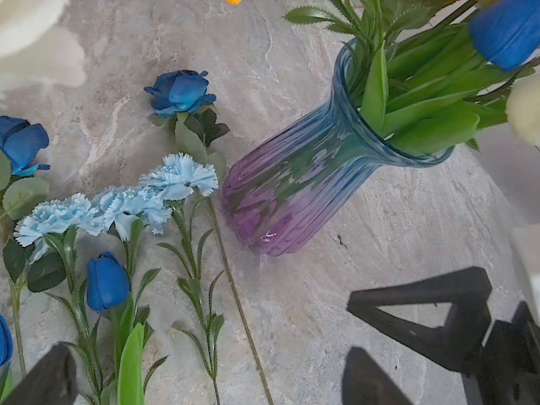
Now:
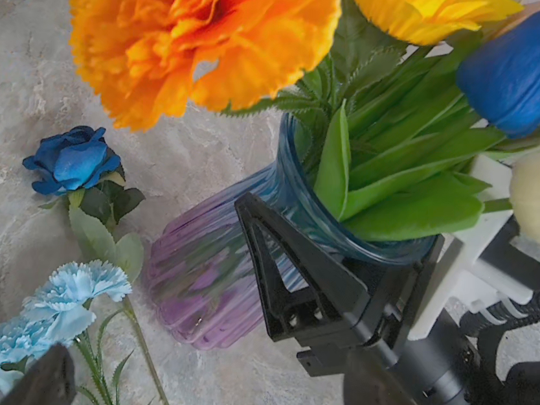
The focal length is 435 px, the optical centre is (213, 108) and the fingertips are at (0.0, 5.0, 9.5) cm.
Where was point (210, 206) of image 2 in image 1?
[277, 141]
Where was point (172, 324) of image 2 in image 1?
[242, 235]
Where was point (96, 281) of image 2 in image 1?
[195, 168]
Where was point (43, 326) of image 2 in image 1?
[156, 190]
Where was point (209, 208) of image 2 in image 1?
[276, 143]
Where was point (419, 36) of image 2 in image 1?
out of view
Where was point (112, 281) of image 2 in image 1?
[205, 173]
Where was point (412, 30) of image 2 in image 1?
out of view
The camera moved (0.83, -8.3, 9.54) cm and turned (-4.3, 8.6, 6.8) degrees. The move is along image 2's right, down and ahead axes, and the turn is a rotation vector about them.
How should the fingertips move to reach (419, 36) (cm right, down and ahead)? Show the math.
Match in image 1: out of view, so can't triangulate
Depth ≈ 15.4 cm
Right of the camera = (x - centre x) * depth / focal length = (419 - 213) * 15.4 / 435 = 7.3 cm
Down from the camera = (y - centre y) * depth / focal length = (36 - 108) * 15.4 / 435 = -2.5 cm
From the fingertips = (right, down, depth) - fingertips = (7.3, -2.5, 15.4) - (0.0, 5.0, 9.5) = (7.3, -7.5, 5.9) cm
Would the fingertips close on that exact spot? no
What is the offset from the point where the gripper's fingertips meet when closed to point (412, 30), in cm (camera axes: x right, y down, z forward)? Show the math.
Match in image 1: out of view, so can't triangulate
Depth ≈ 15.4 cm
Right of the camera ≈ 7.1 cm
Down from the camera ≈ -2.6 cm
From the fingertips = (right, down, depth) - fingertips = (7.1, -2.6, 15.4) - (0.0, 5.0, 9.5) = (7.1, -7.6, 5.9) cm
Would the fingertips close on that exact spot? no
